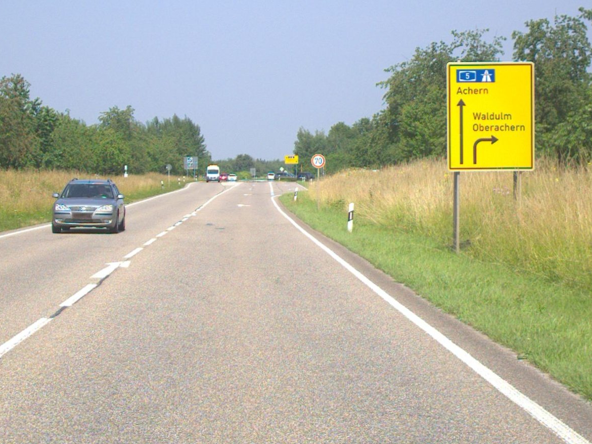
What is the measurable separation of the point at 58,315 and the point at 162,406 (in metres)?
7.19

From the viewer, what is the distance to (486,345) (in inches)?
631

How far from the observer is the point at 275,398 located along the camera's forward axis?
1200 cm

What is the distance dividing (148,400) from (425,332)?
587 cm

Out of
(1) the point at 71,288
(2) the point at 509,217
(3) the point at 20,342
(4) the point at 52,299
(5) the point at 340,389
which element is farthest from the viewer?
(2) the point at 509,217

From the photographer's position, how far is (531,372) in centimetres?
1396

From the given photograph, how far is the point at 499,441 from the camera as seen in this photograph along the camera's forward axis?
10137 millimetres

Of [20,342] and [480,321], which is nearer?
[20,342]

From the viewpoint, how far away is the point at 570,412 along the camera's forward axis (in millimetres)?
11501

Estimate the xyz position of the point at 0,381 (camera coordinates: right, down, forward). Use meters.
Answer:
(-2.17, 1.16, 12.65)

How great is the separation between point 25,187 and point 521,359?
172 feet

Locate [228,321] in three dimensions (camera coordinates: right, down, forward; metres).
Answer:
(-0.71, 1.04, 18.23)

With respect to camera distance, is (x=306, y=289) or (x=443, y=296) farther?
(x=306, y=289)

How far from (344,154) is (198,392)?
206 feet

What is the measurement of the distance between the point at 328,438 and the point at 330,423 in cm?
64

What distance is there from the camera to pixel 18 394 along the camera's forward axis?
12.0 metres

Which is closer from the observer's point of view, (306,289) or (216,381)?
(216,381)

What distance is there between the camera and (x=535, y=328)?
16378 millimetres

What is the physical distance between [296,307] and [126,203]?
26.9m

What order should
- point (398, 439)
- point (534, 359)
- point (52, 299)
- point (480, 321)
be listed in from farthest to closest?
1. point (52, 299)
2. point (480, 321)
3. point (534, 359)
4. point (398, 439)

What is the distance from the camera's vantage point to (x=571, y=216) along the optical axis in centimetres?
2556

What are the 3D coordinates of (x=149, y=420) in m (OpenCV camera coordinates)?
(-0.92, 1.23, 10.82)

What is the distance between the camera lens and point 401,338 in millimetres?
16628
